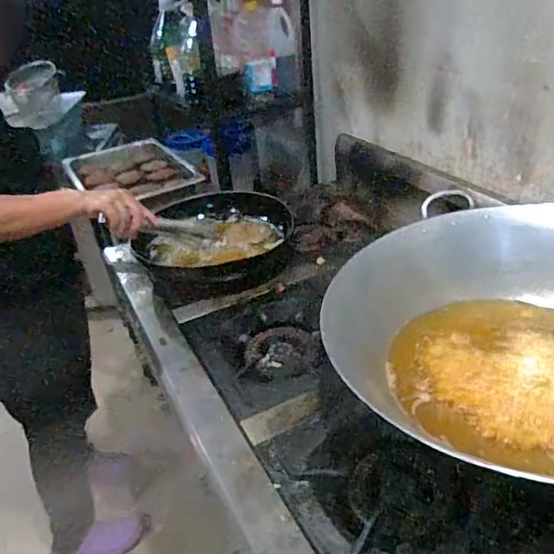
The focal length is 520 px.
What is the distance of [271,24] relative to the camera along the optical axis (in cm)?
149.3

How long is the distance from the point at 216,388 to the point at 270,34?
1085 mm

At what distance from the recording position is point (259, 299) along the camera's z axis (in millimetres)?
1078

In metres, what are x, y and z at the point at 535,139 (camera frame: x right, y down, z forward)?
(0.470, -0.249, 0.941)

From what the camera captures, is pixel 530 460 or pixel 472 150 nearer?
pixel 530 460

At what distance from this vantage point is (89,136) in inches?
89.94

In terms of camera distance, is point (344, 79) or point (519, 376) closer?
point (519, 376)

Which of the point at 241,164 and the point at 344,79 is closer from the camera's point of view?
the point at 344,79

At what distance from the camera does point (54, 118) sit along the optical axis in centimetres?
220.7

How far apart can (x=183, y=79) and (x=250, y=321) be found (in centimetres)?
86.1

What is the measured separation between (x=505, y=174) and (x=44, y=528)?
1.499 meters

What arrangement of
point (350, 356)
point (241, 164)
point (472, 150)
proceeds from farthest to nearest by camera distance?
point (241, 164), point (472, 150), point (350, 356)

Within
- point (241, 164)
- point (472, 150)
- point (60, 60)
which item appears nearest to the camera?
point (472, 150)

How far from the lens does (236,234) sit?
1244 mm

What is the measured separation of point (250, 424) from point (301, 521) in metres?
0.181

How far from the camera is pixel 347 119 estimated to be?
1.452 m

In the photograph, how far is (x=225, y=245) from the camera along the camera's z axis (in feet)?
3.973

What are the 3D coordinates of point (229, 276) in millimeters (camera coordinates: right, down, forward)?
(-101, 0, 1121)

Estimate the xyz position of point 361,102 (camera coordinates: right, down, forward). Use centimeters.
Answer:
(22.3, -45.6, 137.2)

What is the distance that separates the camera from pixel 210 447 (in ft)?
2.405

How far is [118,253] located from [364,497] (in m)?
0.883

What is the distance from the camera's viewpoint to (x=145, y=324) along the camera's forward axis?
102.3 centimetres

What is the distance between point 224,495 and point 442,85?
915 millimetres
